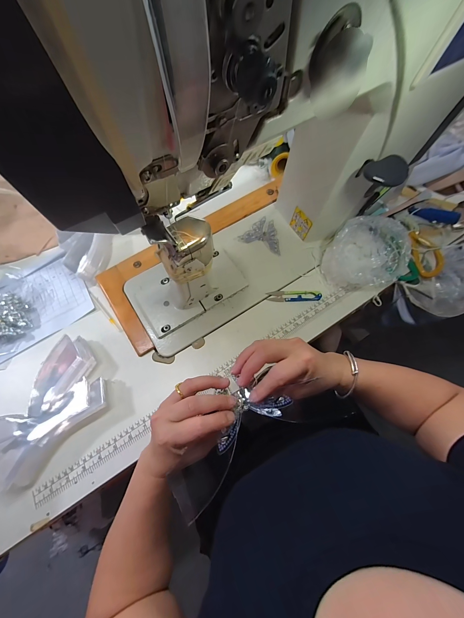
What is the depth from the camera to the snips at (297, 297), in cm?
48.1
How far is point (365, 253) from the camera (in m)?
0.414
